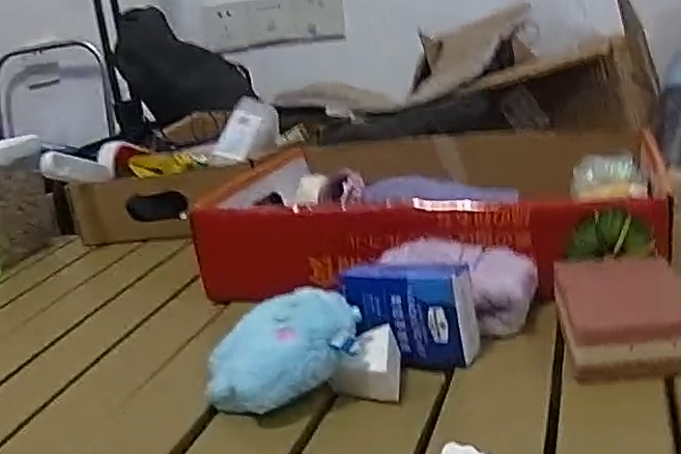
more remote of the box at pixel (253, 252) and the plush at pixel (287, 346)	box
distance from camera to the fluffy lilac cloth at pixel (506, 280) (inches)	17.3
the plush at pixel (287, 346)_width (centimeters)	5.1
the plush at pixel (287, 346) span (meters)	0.087
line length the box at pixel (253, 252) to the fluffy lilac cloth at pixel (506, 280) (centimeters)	18.4
